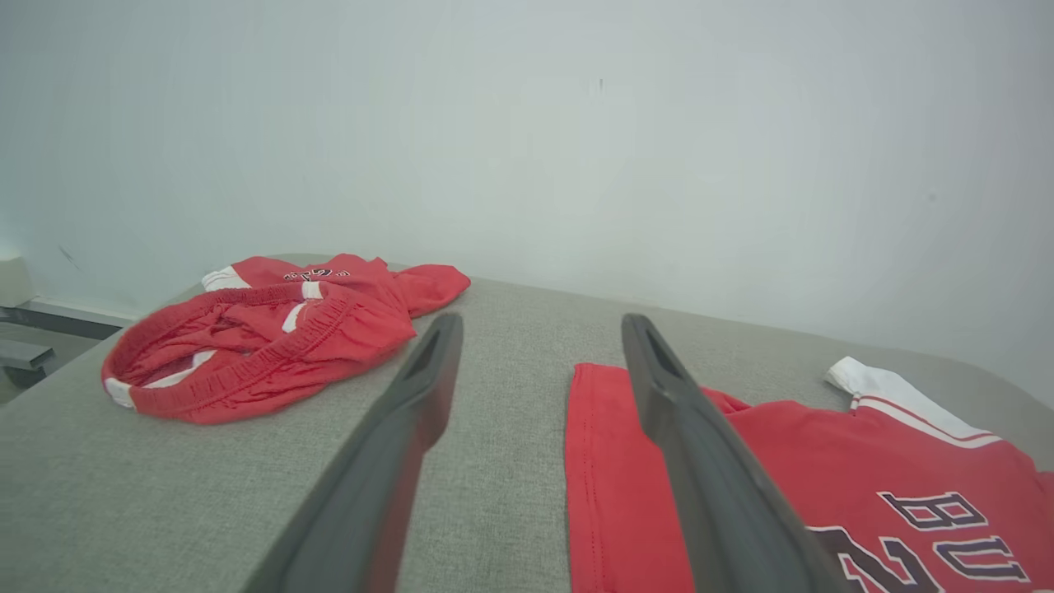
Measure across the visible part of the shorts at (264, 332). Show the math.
Physical span ~ 26.0 cm
Opposite edges: (113, 398), (421, 265)
Apparent span = sqrt((421 - 113)**2 + (398 - 265)**2) = 335 px
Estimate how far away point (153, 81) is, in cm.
55.5
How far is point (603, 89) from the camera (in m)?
0.56
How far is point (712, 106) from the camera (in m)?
0.56
